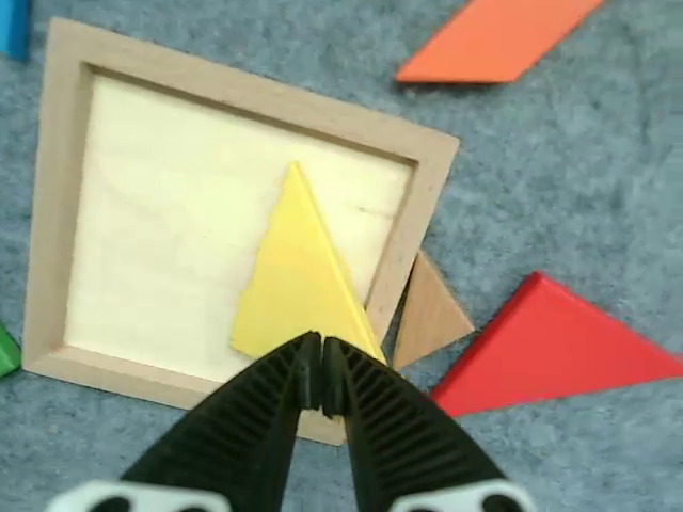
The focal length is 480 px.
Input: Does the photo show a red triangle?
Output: Yes.
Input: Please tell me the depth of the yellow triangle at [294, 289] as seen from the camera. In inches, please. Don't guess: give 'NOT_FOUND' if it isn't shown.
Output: 6.3
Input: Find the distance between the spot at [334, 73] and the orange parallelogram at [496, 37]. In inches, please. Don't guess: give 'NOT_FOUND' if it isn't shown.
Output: 1.8
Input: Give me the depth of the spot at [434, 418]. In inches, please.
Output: 3.7
